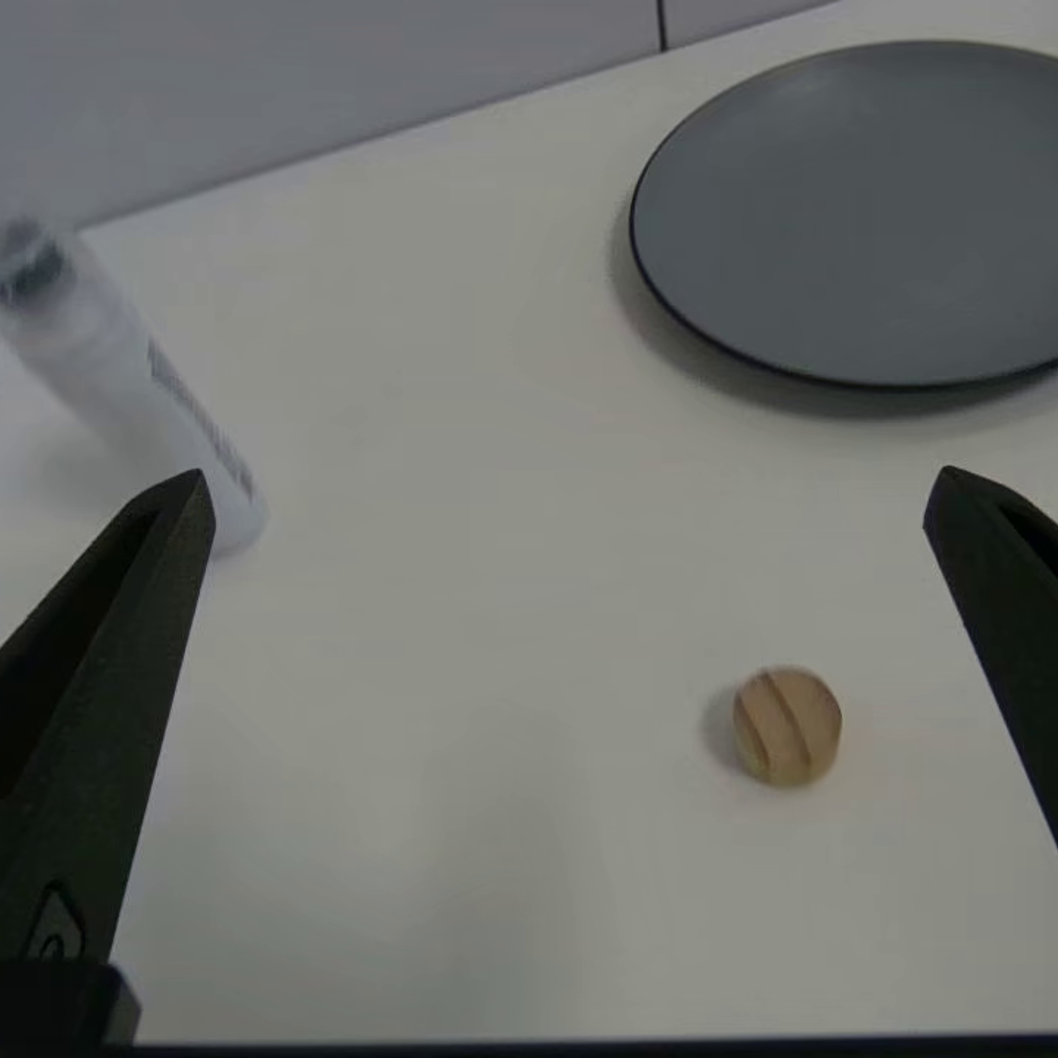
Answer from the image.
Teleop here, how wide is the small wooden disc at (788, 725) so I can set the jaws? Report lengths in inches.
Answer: 1.3 inches
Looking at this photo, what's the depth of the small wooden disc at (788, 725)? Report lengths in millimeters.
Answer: 282 millimeters
